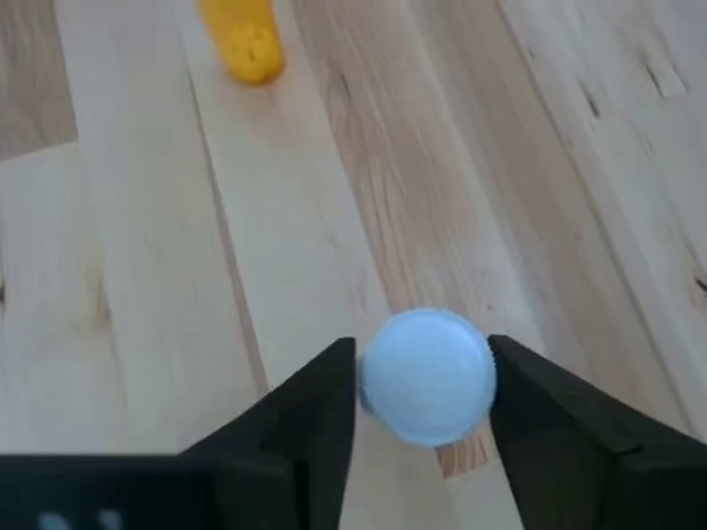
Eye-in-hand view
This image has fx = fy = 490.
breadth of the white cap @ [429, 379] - 0.026 m
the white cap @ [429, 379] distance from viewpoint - 0.093 m
